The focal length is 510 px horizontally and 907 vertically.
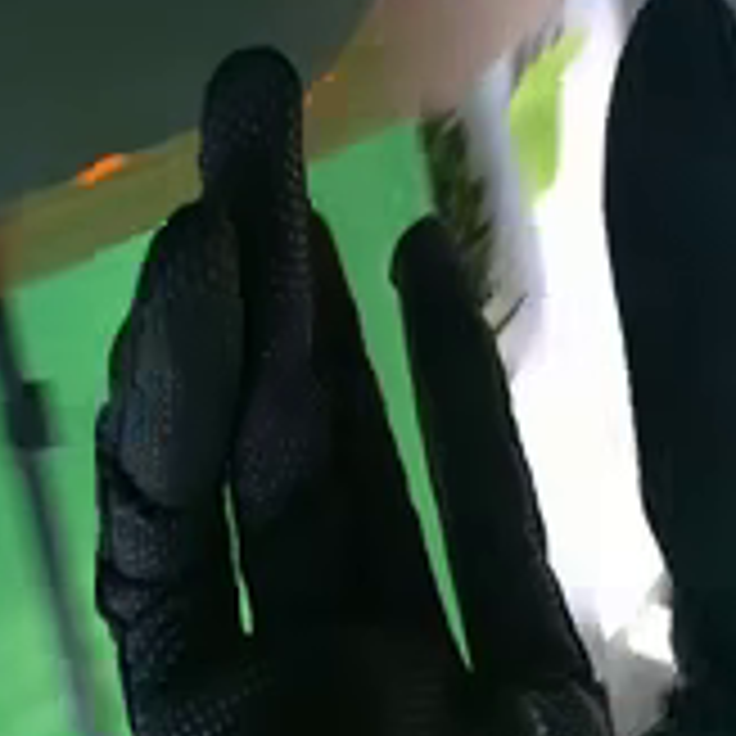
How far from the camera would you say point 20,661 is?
1.093 metres

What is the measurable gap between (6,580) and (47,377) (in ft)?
0.831

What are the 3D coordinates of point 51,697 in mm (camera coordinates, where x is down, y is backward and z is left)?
(398, -1112, 675)

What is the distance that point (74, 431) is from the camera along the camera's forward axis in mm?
1099

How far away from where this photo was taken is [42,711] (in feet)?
3.626

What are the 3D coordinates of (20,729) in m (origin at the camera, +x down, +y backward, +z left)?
(0.426, -1.090, 0.727)

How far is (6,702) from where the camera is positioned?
3.549 feet

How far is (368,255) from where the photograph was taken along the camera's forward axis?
1.401 meters

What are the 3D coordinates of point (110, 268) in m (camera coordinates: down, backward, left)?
(-0.121, -1.126, 0.557)

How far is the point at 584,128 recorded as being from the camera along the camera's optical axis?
2.905 meters

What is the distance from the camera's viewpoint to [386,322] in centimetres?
142.0

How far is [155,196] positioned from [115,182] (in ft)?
0.163

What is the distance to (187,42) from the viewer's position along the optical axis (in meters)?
0.252

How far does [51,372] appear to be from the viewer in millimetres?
1086
